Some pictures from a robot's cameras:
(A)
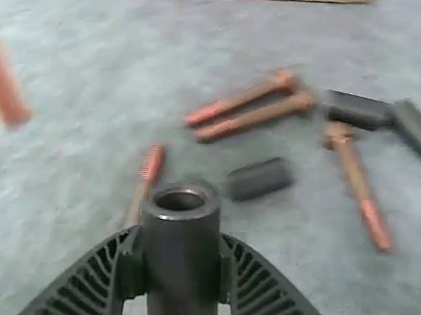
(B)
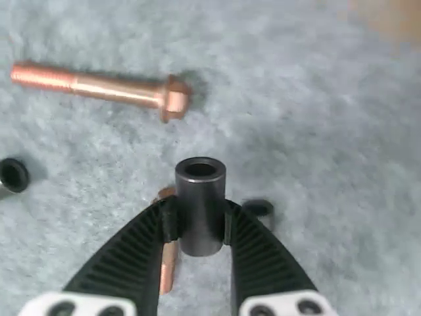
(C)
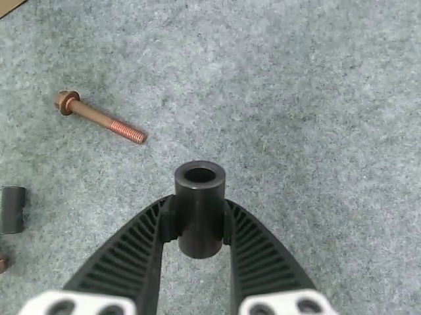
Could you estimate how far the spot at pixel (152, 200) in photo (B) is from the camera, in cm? 16.1 cm.
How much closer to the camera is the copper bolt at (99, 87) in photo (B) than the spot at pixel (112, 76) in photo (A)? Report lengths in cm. 20.3 cm.
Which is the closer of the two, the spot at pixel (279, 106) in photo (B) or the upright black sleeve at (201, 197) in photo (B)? The upright black sleeve at (201, 197) in photo (B).
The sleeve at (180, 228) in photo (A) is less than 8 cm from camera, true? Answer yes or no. No.
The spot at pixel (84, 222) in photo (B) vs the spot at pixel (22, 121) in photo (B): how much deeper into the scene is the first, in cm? 2.7 cm.
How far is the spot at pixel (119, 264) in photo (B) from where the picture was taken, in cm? 8.9 cm.
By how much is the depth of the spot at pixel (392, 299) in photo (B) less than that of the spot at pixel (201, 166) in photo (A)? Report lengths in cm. 8.9 cm.
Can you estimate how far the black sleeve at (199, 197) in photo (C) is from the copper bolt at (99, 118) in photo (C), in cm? 15.2 cm.
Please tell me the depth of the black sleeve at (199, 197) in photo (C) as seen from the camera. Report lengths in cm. 11.1 cm.
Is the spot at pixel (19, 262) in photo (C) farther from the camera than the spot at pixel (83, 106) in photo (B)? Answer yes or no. Yes.
